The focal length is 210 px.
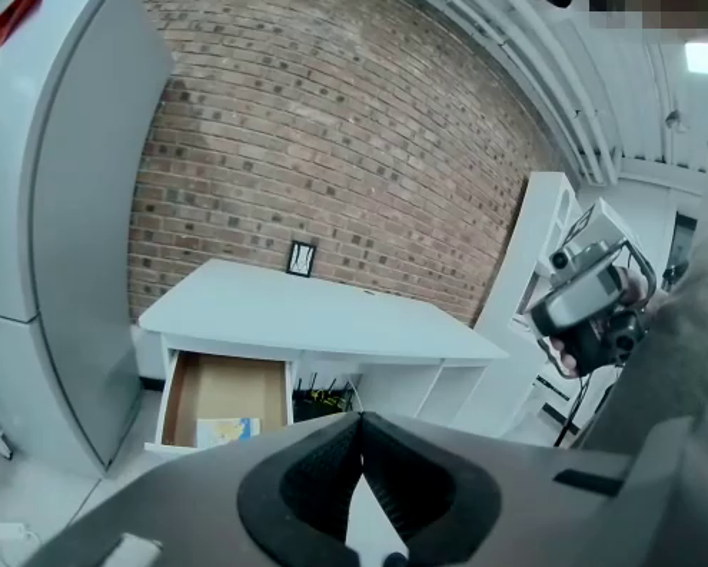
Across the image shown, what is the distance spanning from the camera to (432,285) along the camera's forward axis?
133.5cm

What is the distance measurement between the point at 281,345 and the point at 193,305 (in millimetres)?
241

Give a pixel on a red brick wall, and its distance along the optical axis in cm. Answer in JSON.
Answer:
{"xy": [325, 129], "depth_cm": 85.8}

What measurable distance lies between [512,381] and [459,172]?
1.382 metres

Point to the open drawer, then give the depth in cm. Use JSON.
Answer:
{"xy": [223, 387], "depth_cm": 50.5}

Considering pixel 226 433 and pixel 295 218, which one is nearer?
pixel 226 433

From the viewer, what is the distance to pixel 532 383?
1028 mm

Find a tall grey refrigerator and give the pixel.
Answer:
[39,229]

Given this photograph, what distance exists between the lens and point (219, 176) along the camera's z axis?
77.1 centimetres

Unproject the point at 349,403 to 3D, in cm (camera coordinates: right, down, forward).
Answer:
(-2.9, 73.5, 120.4)

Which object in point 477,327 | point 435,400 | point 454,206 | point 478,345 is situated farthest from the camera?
point 477,327

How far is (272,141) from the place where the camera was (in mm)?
802

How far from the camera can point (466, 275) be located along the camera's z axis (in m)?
1.431

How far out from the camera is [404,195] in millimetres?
1085

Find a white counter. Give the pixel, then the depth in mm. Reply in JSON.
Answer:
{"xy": [312, 318], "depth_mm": 588}

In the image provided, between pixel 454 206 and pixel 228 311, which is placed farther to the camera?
pixel 454 206

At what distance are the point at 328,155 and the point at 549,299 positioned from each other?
100.2 cm

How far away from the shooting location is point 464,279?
1.432m

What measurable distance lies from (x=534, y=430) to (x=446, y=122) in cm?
242.5

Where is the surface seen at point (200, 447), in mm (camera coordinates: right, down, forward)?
(-366, 375, 360)

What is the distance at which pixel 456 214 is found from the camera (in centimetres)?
123.8
